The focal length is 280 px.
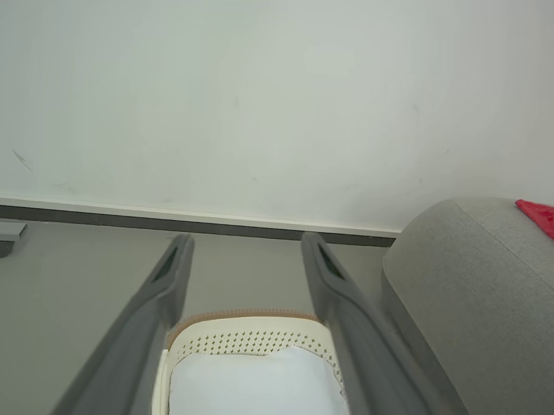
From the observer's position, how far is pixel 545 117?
82.7cm

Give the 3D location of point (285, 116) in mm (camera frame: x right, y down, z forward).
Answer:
(20, -213, 678)

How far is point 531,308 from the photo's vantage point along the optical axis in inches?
16.99

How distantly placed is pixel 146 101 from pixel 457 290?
0.716 meters

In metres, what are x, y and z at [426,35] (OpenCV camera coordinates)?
(0.315, -0.366, 0.641)

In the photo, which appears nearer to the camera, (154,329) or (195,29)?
(154,329)

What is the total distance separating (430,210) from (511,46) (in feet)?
1.412

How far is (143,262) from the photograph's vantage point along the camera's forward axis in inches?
26.32

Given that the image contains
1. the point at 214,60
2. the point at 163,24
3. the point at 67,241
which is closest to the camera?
the point at 163,24

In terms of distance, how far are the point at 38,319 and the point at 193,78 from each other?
0.583 m

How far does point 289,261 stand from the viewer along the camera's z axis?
81.9cm

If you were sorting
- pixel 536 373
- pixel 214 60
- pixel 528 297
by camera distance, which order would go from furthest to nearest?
pixel 214 60
pixel 528 297
pixel 536 373

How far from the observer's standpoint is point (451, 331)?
20.69 inches

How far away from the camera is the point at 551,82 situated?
0.766m

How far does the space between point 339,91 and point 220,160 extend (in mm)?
320

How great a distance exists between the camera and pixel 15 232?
1.764 feet

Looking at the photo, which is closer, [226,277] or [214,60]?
[214,60]

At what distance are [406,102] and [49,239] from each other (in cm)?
94.8

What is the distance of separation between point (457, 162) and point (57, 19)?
1.015 metres

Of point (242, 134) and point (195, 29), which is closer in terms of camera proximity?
point (195, 29)

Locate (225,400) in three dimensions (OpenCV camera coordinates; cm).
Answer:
(-8.1, 31.2, 42.8)

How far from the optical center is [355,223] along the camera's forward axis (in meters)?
0.926

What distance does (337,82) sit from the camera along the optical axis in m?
0.659
